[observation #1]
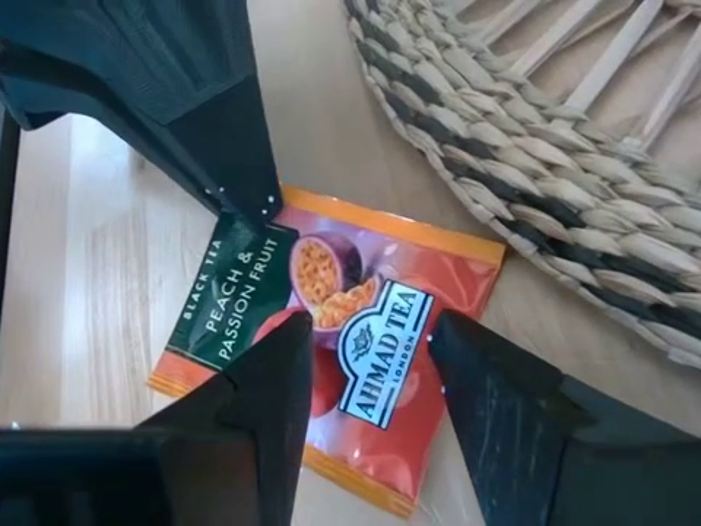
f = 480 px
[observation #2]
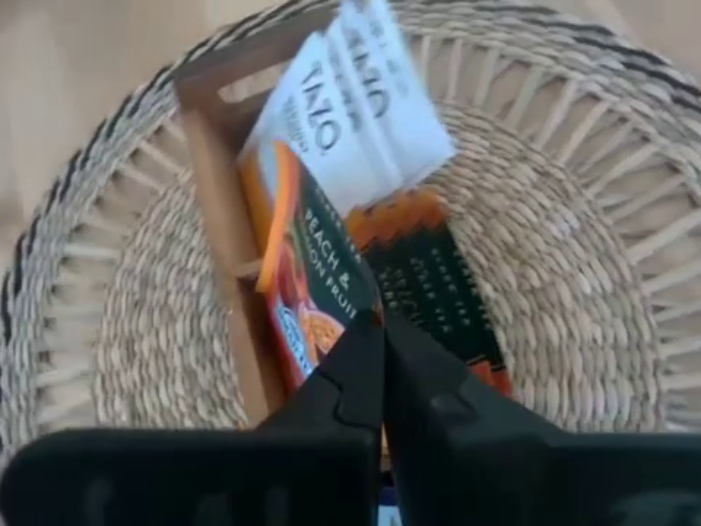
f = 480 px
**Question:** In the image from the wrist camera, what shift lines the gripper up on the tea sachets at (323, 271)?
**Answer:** 1.5 cm to the left and 0.8 cm up.

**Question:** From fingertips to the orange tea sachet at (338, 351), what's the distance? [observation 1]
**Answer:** 1.5 cm.

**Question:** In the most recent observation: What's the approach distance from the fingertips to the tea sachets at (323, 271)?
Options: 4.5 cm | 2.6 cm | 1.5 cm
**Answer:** 2.6 cm

